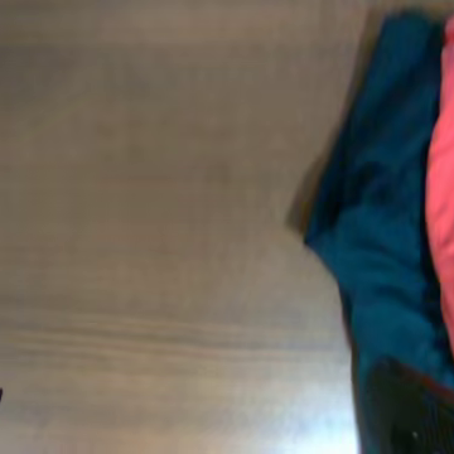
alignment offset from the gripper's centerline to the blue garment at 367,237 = 15.0 centimeters to the right, then 7.0 centimeters down
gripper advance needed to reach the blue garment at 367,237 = 21.6 centimeters
